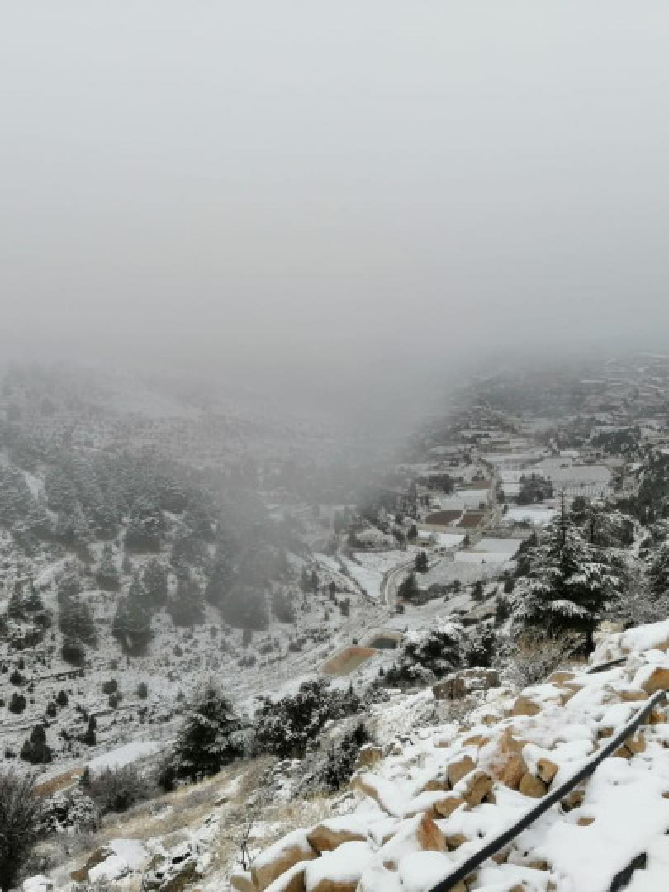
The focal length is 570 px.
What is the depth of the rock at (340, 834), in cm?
332.6
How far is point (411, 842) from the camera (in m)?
2.99
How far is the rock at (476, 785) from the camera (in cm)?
346.9
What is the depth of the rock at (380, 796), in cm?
378.3
